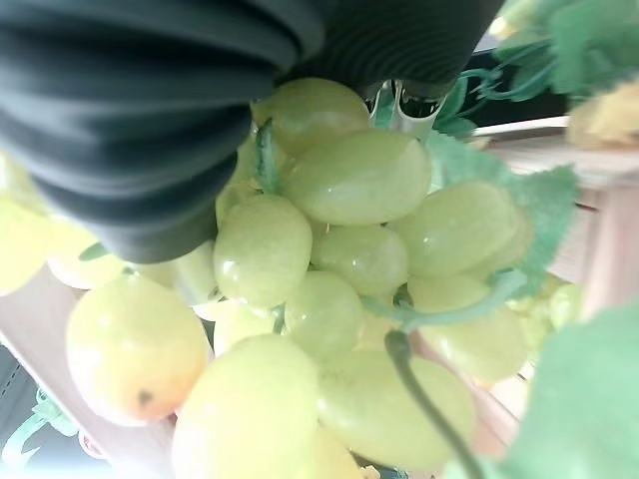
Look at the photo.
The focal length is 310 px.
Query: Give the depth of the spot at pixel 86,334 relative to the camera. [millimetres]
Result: 90 mm
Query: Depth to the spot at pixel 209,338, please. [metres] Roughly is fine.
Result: 0.09 m
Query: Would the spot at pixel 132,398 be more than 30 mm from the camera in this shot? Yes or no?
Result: yes
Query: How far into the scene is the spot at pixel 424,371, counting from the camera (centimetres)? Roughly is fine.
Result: 8 cm
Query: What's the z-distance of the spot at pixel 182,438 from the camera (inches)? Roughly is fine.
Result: 3 in
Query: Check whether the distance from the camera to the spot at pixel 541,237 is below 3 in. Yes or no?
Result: no
